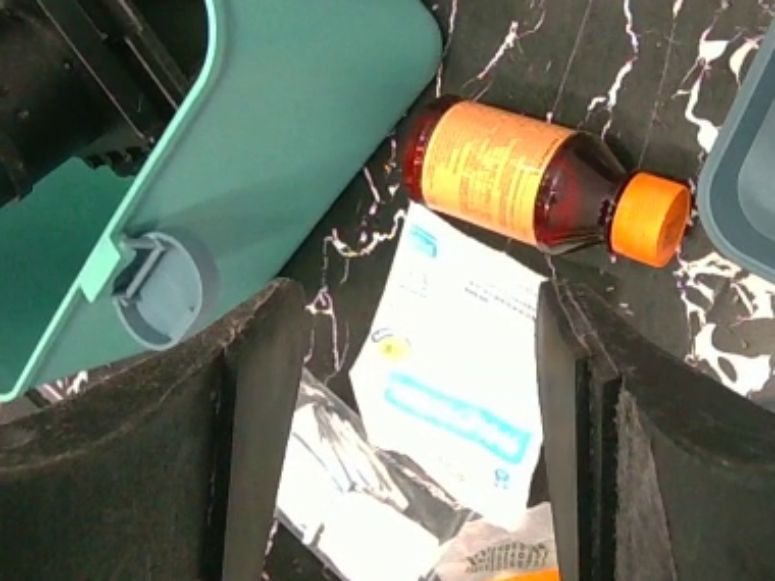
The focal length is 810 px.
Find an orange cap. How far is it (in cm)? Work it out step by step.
Location: (649, 225)
Edge pixels: (637, 260), (664, 177)
Apparent size = sqrt((664 - 637)^2 + (260 - 177)^2) = 87 px
Actual size ≈ 2.8 cm
Distance from the camera = focal length * actual size / apparent size = 810 * 2.8 / 87 = 26.1 cm
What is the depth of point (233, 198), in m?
0.307
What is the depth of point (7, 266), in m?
0.371
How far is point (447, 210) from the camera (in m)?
0.297
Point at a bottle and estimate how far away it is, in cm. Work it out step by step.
Location: (539, 184)
Edge pixels: (407, 148), (686, 226)
Apparent size = sqrt((686 - 407)^2 + (226 - 148)^2) = 290 px
Actual size ≈ 10.1 cm
Distance from the camera = focal length * actual size / apparent size = 810 * 10.1 / 290 = 28.2 cm
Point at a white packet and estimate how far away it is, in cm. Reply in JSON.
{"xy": [498, 573], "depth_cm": 32.6}
